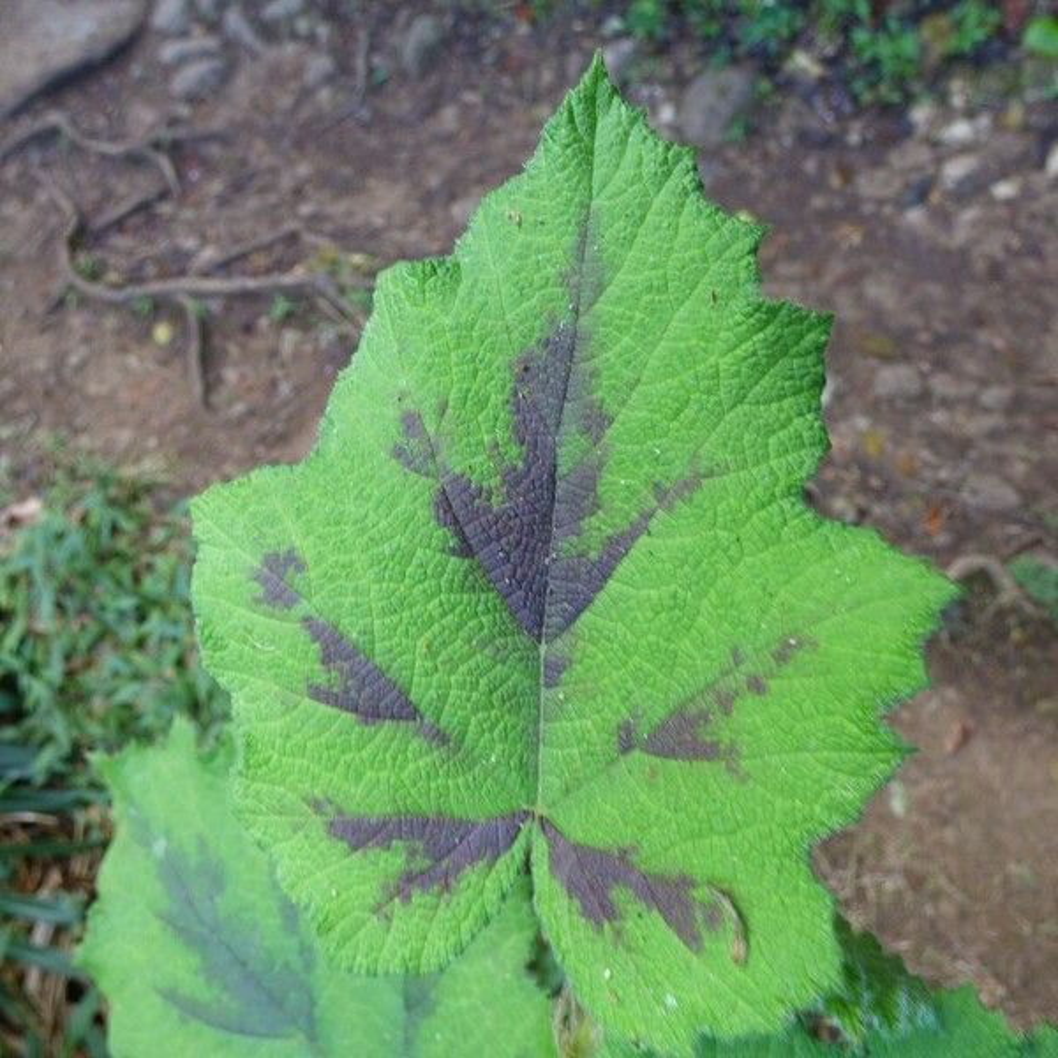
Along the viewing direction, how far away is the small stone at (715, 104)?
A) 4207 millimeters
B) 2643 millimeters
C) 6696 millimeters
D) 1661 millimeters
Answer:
B)
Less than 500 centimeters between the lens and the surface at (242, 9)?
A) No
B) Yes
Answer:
B)
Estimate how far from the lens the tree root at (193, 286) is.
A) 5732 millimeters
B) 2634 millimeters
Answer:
B)
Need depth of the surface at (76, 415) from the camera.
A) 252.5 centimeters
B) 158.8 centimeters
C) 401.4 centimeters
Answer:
A)
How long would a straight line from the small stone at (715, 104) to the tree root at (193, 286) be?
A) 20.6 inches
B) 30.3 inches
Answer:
B)
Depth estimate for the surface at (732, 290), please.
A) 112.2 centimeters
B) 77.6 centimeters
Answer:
B)
